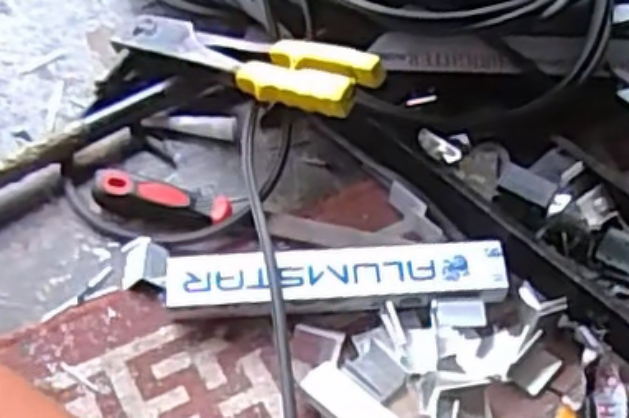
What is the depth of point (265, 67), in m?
0.736
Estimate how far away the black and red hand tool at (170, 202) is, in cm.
73.8
